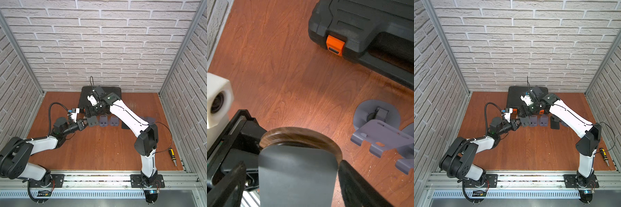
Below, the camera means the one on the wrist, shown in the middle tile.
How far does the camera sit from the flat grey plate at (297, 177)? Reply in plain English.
From the viewpoint of this photo, the flat grey plate at (297, 177) is 3.5 inches away.
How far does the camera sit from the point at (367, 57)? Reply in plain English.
From the viewpoint of this photo, the point at (367, 57) is 9.2 inches away.
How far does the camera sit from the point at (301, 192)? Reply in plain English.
From the viewpoint of this photo, the point at (301, 192) is 3.6 inches away.
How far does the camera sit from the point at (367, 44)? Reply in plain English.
From the viewpoint of this photo, the point at (367, 44) is 8.4 inches away.
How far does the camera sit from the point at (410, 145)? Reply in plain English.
From the viewpoint of this photo, the point at (410, 145) is 10.3 inches away.
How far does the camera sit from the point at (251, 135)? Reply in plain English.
From the viewpoint of this photo, the point at (251, 135) is 5.1 inches away.
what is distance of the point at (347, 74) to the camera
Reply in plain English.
Judging by eye, the point at (347, 74) is 11.5 inches from the camera.
